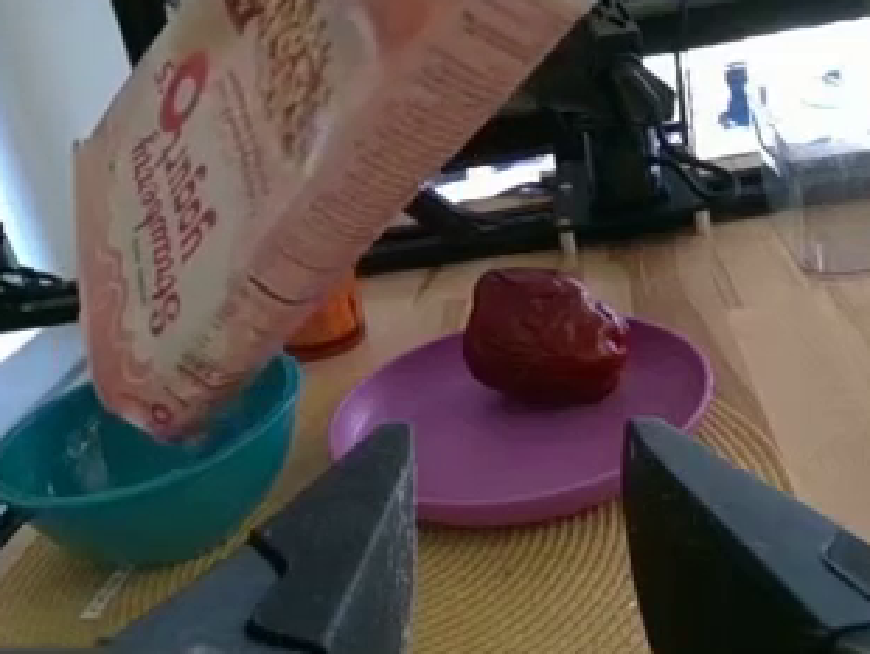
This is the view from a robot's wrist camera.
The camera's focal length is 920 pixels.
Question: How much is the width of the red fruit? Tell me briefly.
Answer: Somewhere near 83 mm.

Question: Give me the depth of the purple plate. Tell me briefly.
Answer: 470 mm.

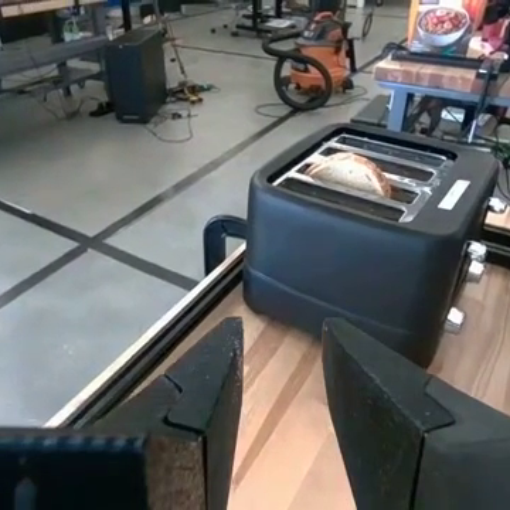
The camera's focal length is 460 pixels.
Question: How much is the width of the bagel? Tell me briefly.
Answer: Somewhere near 37 mm.

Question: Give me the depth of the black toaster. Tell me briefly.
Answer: 412 mm.

